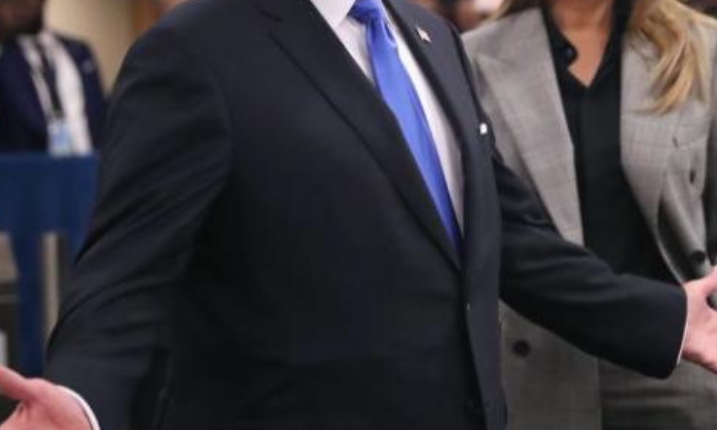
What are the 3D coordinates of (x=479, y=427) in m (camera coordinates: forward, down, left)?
(2.43, 0.23, -0.13)

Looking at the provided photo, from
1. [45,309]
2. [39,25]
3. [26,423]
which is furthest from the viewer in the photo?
[39,25]

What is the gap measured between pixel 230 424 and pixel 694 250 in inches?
36.7

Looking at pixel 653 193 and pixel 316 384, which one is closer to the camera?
pixel 316 384

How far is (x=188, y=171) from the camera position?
2286mm

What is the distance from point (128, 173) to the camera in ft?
7.51

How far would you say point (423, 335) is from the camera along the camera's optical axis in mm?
2376

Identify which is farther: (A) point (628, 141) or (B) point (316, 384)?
(A) point (628, 141)

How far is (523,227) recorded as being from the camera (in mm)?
2700

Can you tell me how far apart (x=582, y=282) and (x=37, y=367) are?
5.40 m

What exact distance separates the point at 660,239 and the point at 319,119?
0.85m

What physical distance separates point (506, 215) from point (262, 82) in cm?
47

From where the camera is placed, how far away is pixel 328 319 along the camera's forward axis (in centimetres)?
234

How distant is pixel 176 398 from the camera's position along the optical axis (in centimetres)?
243

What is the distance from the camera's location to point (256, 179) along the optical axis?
7.61ft

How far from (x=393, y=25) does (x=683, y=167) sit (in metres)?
0.67

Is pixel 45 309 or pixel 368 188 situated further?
pixel 45 309

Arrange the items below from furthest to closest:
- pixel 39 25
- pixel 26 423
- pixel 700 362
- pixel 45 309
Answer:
pixel 39 25, pixel 45 309, pixel 700 362, pixel 26 423

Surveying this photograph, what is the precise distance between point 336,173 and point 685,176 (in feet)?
2.80

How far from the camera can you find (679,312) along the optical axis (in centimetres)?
271

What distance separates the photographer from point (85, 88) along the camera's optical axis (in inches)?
324

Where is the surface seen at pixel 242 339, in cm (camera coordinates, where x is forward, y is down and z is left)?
(234, 13, 12)

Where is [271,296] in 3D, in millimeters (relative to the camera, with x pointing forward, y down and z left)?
(2333, 87, 92)
